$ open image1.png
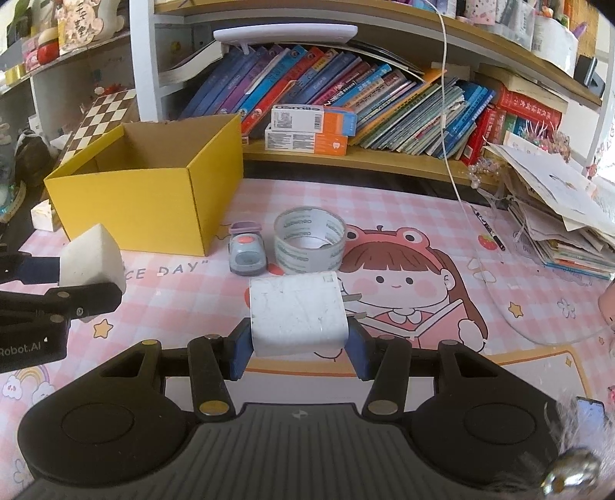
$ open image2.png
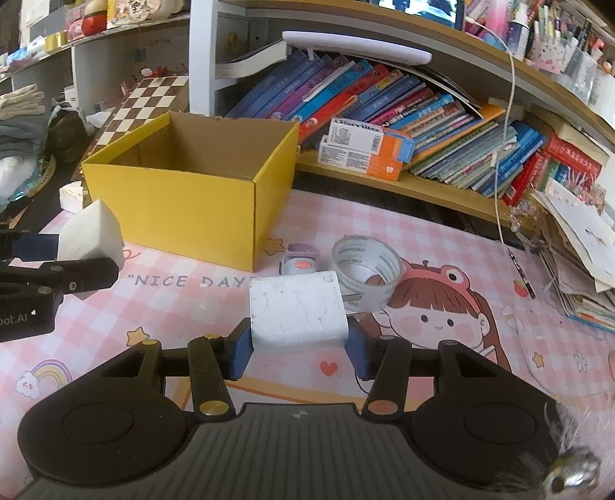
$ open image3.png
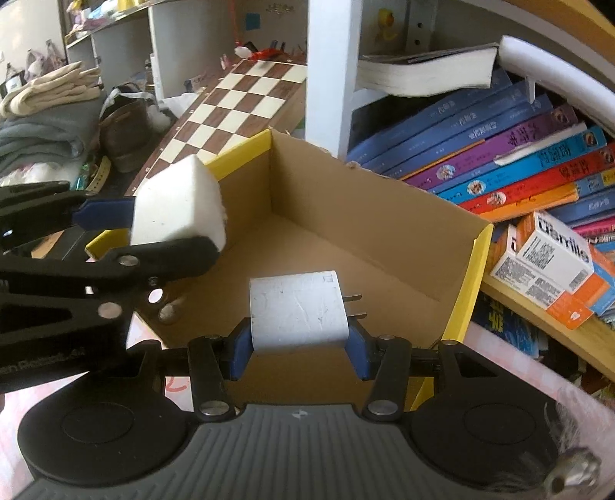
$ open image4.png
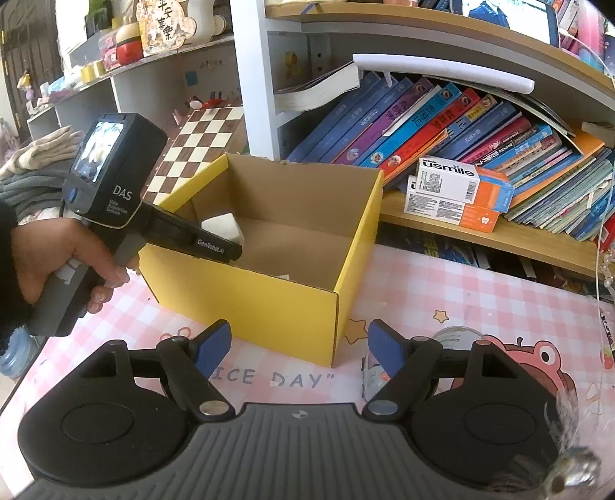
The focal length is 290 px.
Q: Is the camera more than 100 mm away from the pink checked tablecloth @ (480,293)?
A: yes
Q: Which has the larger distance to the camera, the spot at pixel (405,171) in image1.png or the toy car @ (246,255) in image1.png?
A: The spot at pixel (405,171) in image1.png, by depth.
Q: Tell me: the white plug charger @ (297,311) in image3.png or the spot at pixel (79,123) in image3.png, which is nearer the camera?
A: The white plug charger @ (297,311) in image3.png, by the look of it.
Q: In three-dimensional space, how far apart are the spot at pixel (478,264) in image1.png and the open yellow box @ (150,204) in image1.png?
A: I get 430 mm.
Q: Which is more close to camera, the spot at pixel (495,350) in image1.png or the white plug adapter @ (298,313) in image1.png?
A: the white plug adapter @ (298,313) in image1.png
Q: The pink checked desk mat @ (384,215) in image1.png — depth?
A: The camera is 423 mm from the pink checked desk mat @ (384,215) in image1.png.
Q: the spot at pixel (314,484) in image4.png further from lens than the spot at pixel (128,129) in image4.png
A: no
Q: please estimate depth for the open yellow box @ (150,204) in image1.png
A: Its depth is about 286 mm.
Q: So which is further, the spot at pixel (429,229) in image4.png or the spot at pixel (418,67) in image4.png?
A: Looks like the spot at pixel (429,229) in image4.png.
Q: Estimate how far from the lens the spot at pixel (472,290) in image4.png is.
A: I'd estimate 335 mm.
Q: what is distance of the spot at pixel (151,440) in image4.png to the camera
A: The spot at pixel (151,440) in image4.png sits about 42 mm away.
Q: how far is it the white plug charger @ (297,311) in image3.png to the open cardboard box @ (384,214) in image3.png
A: That's roughly 163 mm.
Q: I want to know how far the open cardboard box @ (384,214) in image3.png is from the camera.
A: 259 mm.
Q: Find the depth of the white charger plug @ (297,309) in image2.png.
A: Estimated at 135 mm.
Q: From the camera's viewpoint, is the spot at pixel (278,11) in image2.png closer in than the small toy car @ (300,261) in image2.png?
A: no
